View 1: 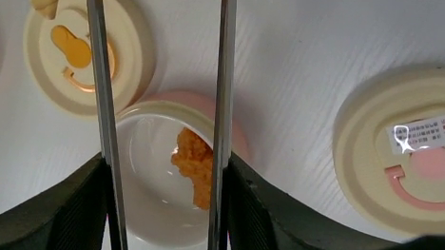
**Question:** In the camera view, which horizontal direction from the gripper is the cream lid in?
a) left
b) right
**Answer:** b)

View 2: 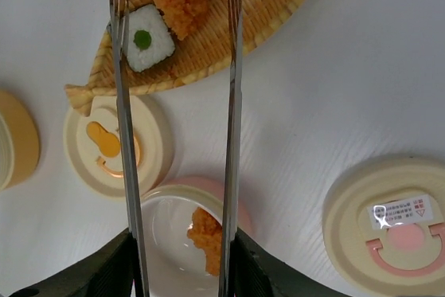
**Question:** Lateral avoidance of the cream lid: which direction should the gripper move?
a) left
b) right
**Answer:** a)

